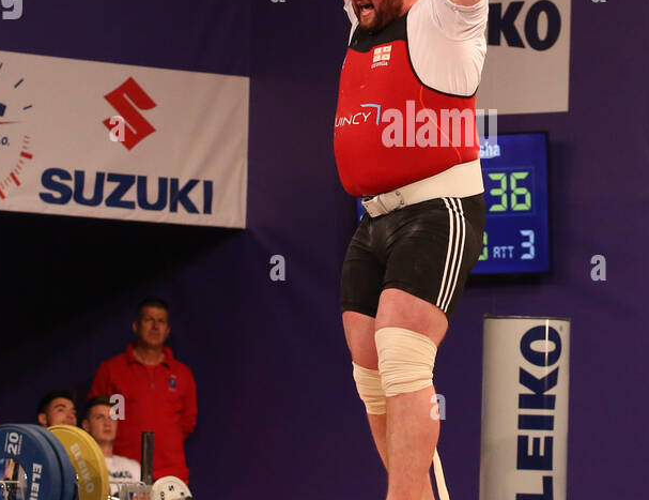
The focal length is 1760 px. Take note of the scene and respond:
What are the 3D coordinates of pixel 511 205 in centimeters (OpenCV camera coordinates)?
(90, -22, 845)

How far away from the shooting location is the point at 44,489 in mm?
5329

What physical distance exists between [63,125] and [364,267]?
533 centimetres

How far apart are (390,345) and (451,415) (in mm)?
5349

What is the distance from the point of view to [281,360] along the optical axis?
9362 mm

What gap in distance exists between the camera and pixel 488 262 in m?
8.48

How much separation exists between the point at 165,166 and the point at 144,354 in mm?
989

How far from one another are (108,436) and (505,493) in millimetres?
3530

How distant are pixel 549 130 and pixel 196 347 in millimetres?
2444

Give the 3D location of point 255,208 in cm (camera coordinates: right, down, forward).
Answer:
(-37, -23, 951)

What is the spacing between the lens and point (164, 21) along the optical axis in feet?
30.2

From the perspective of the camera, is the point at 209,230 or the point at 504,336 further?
the point at 209,230

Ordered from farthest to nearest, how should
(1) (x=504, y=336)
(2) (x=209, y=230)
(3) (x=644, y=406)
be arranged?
(2) (x=209, y=230) > (3) (x=644, y=406) > (1) (x=504, y=336)

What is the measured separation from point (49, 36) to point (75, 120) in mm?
430

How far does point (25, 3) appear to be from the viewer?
28.5 feet

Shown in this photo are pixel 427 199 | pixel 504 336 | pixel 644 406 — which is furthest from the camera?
pixel 644 406

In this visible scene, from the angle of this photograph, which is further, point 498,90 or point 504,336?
point 498,90

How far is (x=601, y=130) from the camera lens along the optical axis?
8.24 m

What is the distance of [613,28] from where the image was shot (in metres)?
8.21

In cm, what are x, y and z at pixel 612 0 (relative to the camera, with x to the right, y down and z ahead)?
(136, -118, 822)

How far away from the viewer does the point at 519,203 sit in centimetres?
842

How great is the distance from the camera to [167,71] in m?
9.19
